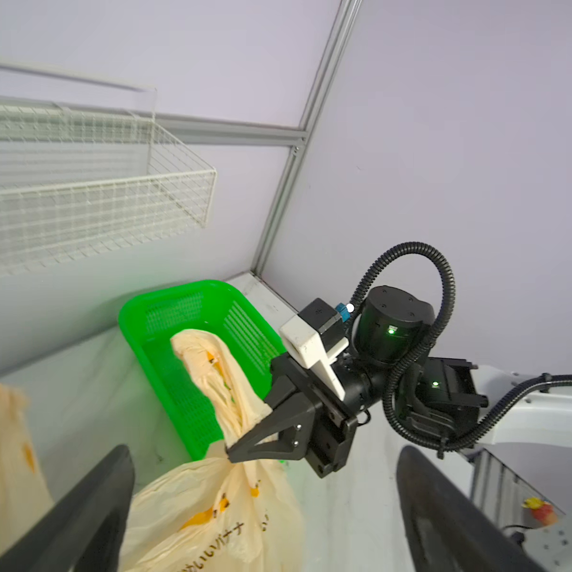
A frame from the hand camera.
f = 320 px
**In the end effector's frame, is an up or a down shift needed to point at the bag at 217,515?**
To aim directly at the bag at 217,515, the end effector must shift, in its own frame, down.

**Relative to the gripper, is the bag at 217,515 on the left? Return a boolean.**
true

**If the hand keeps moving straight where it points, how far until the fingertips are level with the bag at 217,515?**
Along where the gripper points, the separation between its tips and the bag at 217,515 is 4.0 inches.

